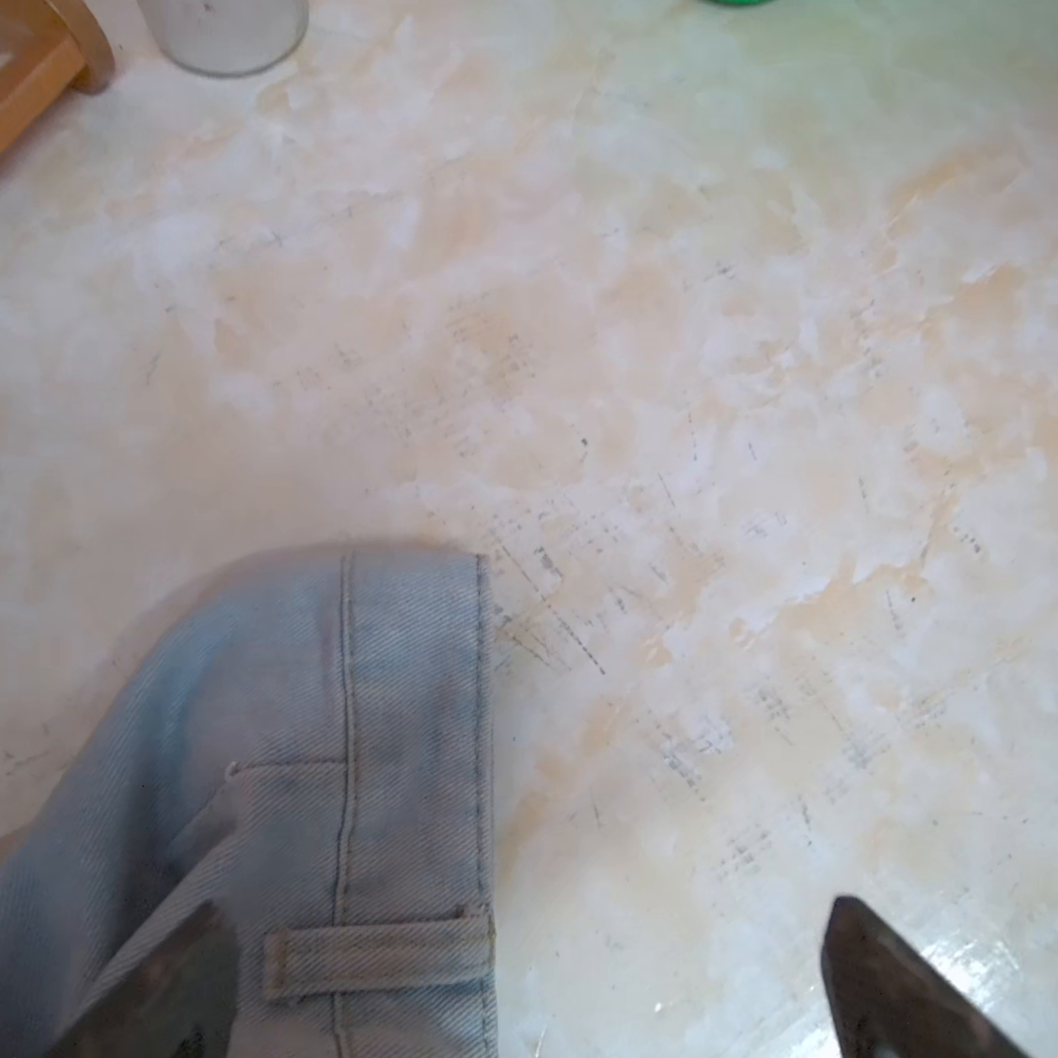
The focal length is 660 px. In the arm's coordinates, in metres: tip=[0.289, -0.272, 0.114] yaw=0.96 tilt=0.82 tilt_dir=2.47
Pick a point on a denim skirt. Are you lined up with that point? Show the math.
Denim skirt: at (313, 792)
Where the gripper would land if lowered straight down: (513, 869)
Offset right in the picture ≈ -0.051 m
Offset up in the picture ≈ 0.019 m
Picture right, in the arm's axes = (cos(yaw), sin(yaw)) = (cos(0.96), sin(0.96)) = (0.574, 0.819)
Picture up, in the arm's axes = (-sin(yaw), cos(yaw)) = (-0.819, 0.574)
Move = offset right × picture right + offset up × picture up = -0.051 × (0.574, 0.819) + 0.019 × (-0.819, 0.574) = (-0.045, -0.031) m
Target = tip + move = (0.289, -0.272) + (-0.045, -0.031) = (0.244, -0.303) m
Length of the move = √((-0.045)² + (-0.031)²) = 0.055 m
Lined up (within 0.02 m)? 0.055 ≥ 0.02, so no
